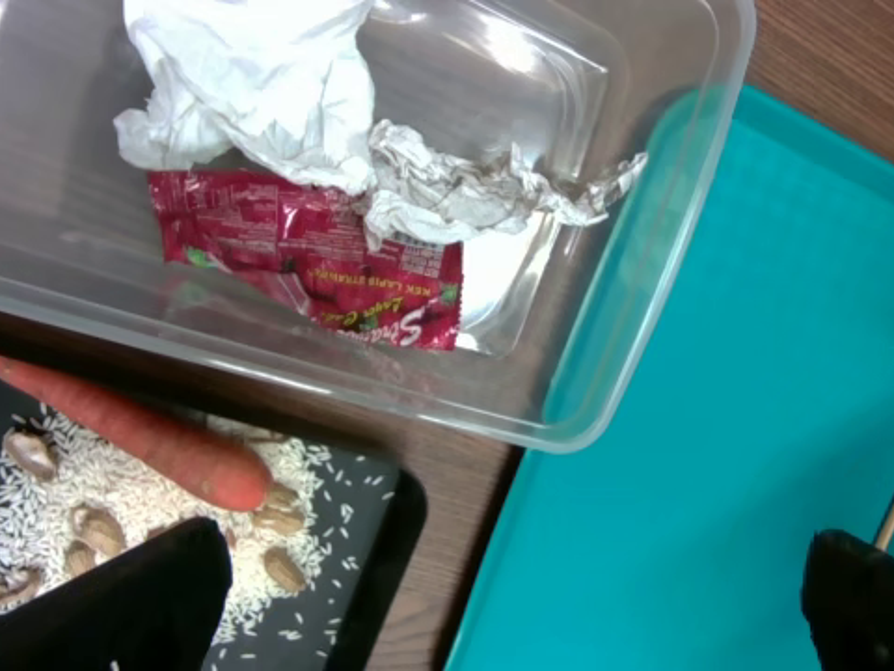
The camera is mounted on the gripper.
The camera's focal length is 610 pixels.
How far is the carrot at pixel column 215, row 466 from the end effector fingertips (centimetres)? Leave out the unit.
22
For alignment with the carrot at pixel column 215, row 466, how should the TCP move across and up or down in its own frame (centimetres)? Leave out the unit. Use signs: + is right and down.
-13, 10
